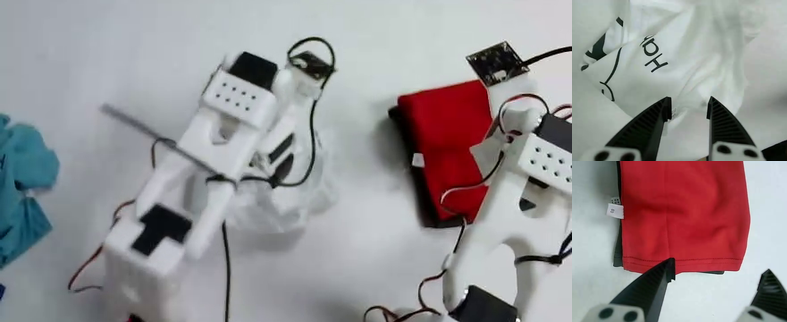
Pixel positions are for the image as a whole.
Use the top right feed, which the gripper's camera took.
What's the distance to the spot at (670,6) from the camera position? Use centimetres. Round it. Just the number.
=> 15
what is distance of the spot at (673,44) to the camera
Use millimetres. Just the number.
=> 161
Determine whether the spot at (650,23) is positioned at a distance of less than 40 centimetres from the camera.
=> yep
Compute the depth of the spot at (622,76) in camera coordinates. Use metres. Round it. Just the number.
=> 0.17
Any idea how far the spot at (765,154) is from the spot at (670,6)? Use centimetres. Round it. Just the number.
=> 28
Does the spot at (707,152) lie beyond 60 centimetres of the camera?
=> nope
